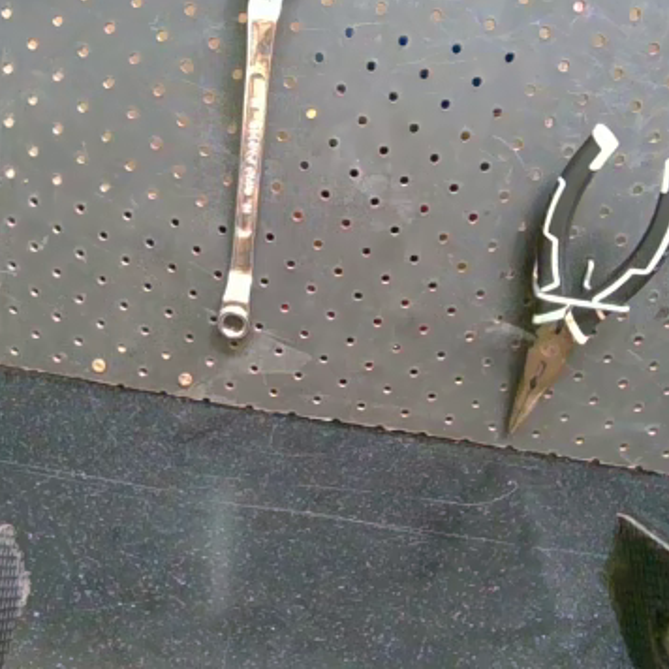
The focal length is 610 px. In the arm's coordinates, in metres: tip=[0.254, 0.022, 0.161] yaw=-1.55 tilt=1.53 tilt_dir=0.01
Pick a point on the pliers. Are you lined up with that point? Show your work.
Pliers: at (574, 305)
Where the gripper would land if lowered vertically: below the picture
Gap right in the picture: about 0.126 m
Gap up in the picture: about 0.205 m
Picture right, in the arm's axes = (cos(yaw), sin(yaw)) = (cos(-1.55), sin(-1.55)) = (0.021, -1.000)
Picture up, in the arm's axes = (-sin(yaw), cos(yaw)) = (1.000, 0.021)
Move = gap right * picture right + gap up * picture up = 0.126 * (0.021, -1.000) + 0.205 * (1.000, 0.021) = (0.208, -0.122) m
New position = tip + move = (0.254, 0.022) + (0.208, -0.122) = (0.462, -0.100) m
Distance to move = sqrt(0.208^2 + (-0.122)^2) = 0.241 m
Lined up (within 0.02 m)? 0.241 >= 0.02, so no
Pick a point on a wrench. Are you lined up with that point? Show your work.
Wrench: at (241, 312)
Where the gripper would land if lowered vertically: below the picture
Gap right in the picture: about -0.035 m
Gap up in the picture: about 0.228 m
Picture right, in the arm's axes = (cos(yaw), sin(yaw)) = (cos(-1.55), sin(-1.55)) = (0.021, -1.000)
Picture up, in the arm's axes = (-sin(yaw), cos(yaw)) = (1.000, 0.021)
Move = gap right * picture right + gap up * picture up = -0.035 * (0.021, -1.000) + 0.228 * (1.000, 0.021) = (0.227, 0.040) m
New position = tip + move = (0.254, 0.022) + (0.227, 0.040) = (0.481, 0.062) m
Distance to move = sqrt(0.227^2 + 0.040^2) = 0.230 m
Lined up (within 0.02 m)? 0.230 >= 0.02, so no
